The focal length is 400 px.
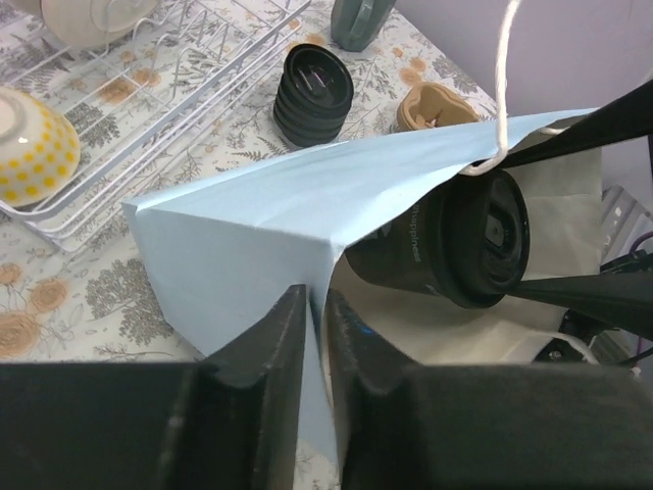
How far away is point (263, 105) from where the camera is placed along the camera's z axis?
1.706ft

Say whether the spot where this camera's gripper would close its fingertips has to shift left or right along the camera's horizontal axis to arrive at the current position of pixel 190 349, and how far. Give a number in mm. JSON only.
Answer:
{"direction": "left", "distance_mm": 118}

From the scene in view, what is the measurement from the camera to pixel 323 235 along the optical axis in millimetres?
131

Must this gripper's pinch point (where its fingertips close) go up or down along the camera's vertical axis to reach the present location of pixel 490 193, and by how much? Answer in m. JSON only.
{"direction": "up", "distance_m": 0.046}

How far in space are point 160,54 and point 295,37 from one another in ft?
0.66

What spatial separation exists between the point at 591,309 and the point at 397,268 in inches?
3.98

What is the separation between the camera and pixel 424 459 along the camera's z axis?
29mm

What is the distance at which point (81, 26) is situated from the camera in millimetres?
389

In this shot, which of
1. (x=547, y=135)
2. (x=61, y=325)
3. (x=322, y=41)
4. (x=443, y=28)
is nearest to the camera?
(x=547, y=135)

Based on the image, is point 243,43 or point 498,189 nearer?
point 498,189

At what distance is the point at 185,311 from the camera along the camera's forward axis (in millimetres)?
287

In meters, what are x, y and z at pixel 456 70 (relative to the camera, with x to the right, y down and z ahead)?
(0.237, -0.305, 0.682)

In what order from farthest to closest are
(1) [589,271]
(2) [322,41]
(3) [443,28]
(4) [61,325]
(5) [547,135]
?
1. (3) [443,28]
2. (2) [322,41]
3. (4) [61,325]
4. (1) [589,271]
5. (5) [547,135]

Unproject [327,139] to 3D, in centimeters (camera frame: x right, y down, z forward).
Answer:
(1.1, -13.5, 49.6)

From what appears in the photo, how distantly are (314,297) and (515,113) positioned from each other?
2.380 feet

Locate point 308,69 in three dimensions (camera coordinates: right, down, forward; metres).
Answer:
(-0.012, -0.213, 0.475)

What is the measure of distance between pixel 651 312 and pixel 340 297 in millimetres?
143

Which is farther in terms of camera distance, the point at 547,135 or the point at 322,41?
the point at 322,41

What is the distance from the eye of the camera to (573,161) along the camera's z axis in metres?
0.25

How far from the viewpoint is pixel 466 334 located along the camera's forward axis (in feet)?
0.82

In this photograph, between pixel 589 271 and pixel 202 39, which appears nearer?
pixel 589 271

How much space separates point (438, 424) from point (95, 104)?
52.3 centimetres

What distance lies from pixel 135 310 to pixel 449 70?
0.61 m

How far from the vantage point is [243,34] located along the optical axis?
0.56 metres

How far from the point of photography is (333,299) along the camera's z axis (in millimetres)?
127

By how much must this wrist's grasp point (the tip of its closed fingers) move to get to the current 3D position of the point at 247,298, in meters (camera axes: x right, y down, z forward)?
(-0.033, 0.006, 0.042)

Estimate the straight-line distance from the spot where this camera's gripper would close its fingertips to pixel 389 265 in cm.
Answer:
11.3
